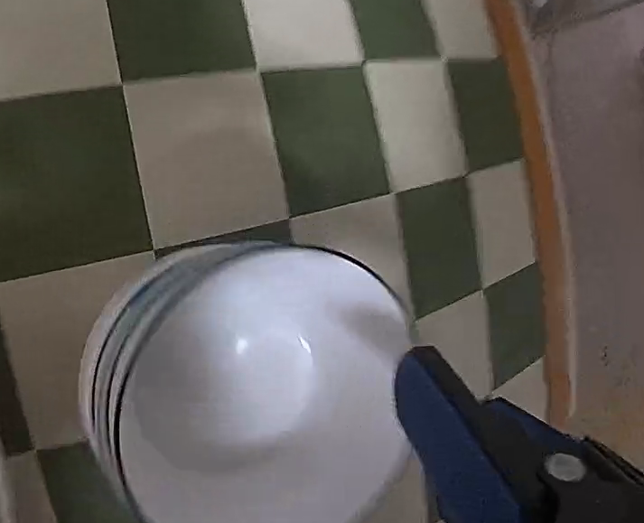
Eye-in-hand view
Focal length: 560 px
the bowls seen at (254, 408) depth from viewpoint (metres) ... 0.225
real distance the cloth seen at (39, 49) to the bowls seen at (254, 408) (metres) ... 0.188
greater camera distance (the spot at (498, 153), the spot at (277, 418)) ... spot at (498, 153)
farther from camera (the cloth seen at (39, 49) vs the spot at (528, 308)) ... spot at (528, 308)
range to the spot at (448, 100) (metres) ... 0.367
